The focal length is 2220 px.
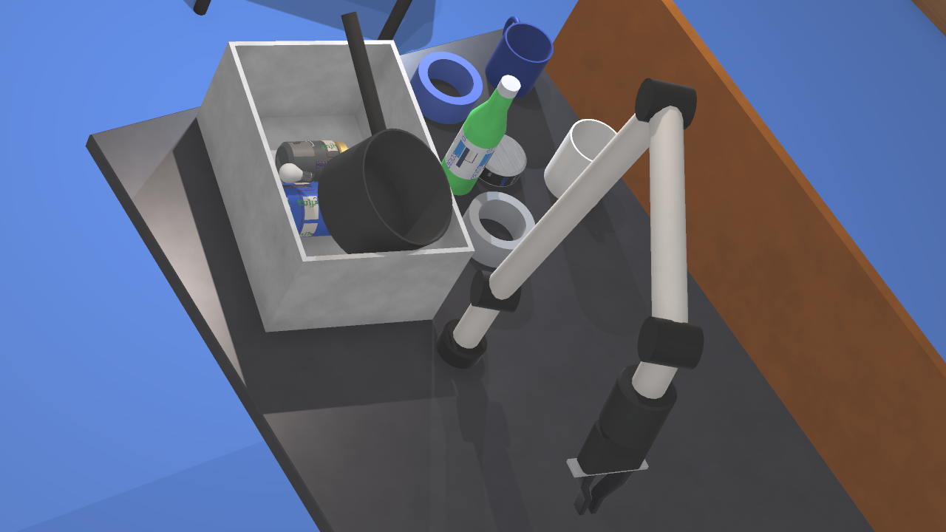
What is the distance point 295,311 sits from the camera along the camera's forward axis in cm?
304.9

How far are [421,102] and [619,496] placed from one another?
27.73 inches

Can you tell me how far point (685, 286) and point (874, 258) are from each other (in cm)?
252.0

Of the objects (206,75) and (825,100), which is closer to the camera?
(206,75)

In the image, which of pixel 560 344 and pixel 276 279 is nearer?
pixel 276 279

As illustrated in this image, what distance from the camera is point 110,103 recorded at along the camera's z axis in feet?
14.312

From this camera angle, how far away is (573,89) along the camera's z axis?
3770 mm

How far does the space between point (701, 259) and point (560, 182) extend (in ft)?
1.140

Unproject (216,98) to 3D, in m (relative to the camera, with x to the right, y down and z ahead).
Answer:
(-0.368, -0.240, 3.181)

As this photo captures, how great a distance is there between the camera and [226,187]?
316.5 centimetres

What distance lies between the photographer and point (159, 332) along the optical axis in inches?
160.78

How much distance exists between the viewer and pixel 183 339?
409.4cm

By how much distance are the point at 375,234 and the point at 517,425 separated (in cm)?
35.5

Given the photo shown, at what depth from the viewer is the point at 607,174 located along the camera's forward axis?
2732 millimetres

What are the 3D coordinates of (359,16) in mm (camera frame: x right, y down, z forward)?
(-243, -535, 4759)

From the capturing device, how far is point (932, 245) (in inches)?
196.97

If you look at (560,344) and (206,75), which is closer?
(560,344)
